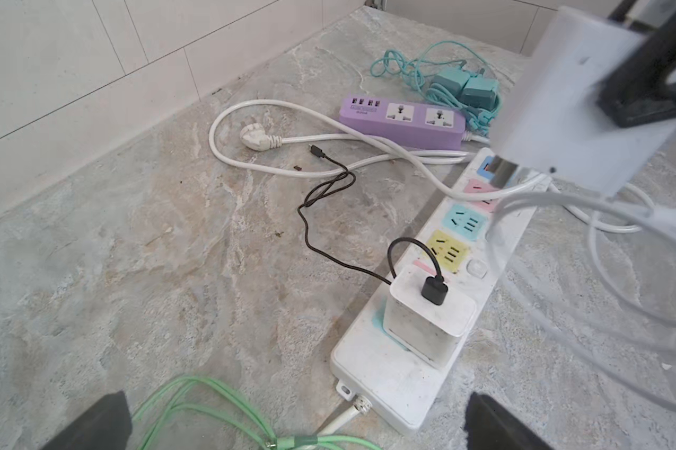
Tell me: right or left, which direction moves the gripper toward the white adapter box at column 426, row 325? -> Right.
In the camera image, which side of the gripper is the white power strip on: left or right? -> Right.
